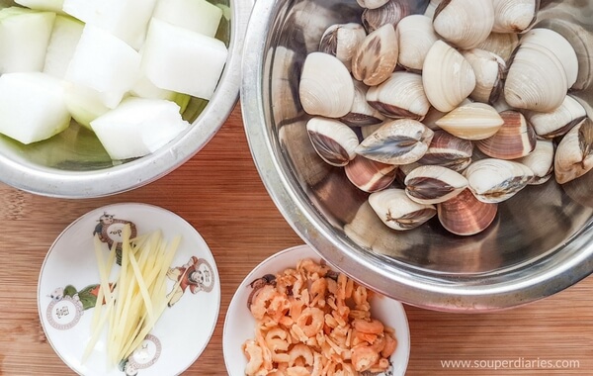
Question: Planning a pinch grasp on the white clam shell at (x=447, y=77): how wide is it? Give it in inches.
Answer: I'd put it at 1.4 inches.

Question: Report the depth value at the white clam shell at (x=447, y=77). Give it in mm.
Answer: Roughly 474 millimetres.

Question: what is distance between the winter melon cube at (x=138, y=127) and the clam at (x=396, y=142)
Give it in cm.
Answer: Roughly 13.5 centimetres.

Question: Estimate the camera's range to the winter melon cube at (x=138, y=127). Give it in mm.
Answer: The winter melon cube at (x=138, y=127) sits about 479 millimetres away.

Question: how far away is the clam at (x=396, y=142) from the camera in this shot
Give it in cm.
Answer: It's about 47.3 centimetres away.

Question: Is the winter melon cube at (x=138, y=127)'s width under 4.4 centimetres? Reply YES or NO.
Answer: YES

